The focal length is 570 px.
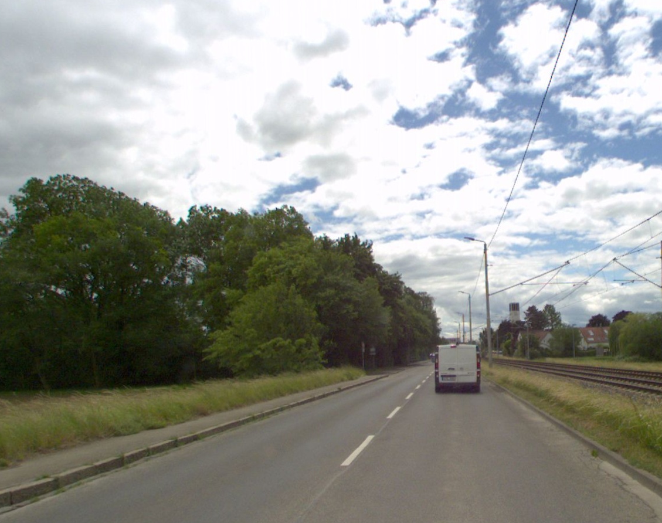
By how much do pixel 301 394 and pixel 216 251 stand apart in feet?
157

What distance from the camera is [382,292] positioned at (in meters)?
65.2

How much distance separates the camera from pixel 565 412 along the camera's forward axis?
37.9 ft

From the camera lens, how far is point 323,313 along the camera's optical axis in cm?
5459

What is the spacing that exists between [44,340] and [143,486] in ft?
213

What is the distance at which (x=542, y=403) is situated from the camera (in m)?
14.1

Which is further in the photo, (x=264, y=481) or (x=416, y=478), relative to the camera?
(x=264, y=481)

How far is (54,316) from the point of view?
211 feet

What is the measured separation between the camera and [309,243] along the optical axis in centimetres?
5896

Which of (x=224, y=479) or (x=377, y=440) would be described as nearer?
(x=224, y=479)

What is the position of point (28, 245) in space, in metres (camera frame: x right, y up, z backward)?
(-29.71, 0.97, -66.35)

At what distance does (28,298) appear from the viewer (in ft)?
219

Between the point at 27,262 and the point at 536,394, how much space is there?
5847cm

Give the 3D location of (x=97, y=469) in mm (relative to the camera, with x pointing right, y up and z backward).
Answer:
(-3323, -3036, -8810)

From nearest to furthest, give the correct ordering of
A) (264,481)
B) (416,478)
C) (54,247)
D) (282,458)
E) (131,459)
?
(416,478) → (264,481) → (282,458) → (131,459) → (54,247)

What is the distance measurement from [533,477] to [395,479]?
171 centimetres

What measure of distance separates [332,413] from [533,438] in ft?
23.8

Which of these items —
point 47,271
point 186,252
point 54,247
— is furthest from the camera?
point 186,252

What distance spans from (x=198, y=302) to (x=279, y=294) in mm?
18021

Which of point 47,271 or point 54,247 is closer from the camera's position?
point 47,271

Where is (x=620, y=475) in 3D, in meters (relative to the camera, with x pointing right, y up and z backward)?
(3.54, -2.55, -6.16)

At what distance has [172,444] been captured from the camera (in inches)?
434

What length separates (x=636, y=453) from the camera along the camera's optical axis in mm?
6695
